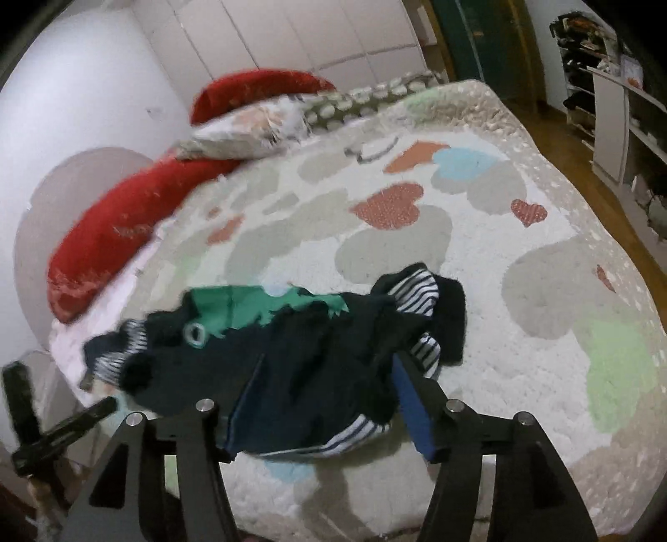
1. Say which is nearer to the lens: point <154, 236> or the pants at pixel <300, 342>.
The pants at pixel <300, 342>.
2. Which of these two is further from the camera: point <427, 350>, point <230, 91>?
Point <230, 91>.
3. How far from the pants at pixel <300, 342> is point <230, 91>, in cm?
Around 86.5 cm.
